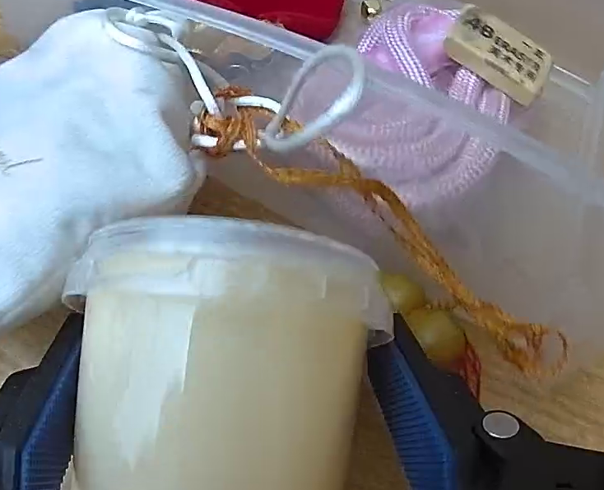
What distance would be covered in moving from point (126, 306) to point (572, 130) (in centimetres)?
20.0

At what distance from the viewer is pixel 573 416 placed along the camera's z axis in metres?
0.14

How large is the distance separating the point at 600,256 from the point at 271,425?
0.07 m

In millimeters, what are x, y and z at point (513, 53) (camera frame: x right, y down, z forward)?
(79, -66, 163)

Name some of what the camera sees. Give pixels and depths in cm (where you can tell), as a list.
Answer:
- white drawstring pouch (26, 179): 9.9 cm
- pink cord (421, 113)

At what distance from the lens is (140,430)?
0.08m

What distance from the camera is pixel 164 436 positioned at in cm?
7.5

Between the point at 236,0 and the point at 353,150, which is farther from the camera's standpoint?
the point at 236,0

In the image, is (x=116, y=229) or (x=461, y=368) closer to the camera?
(x=116, y=229)

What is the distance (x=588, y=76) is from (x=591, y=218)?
169 mm

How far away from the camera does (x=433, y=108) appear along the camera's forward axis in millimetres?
95

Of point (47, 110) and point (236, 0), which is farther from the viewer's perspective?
point (236, 0)

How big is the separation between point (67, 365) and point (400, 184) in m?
0.08

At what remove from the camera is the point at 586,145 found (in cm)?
19.4

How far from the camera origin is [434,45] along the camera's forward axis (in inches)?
7.11

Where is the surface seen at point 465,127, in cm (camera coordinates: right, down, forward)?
(3.2, -2.2, 9.3)

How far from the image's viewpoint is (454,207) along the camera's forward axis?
11.4 centimetres

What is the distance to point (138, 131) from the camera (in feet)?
0.35
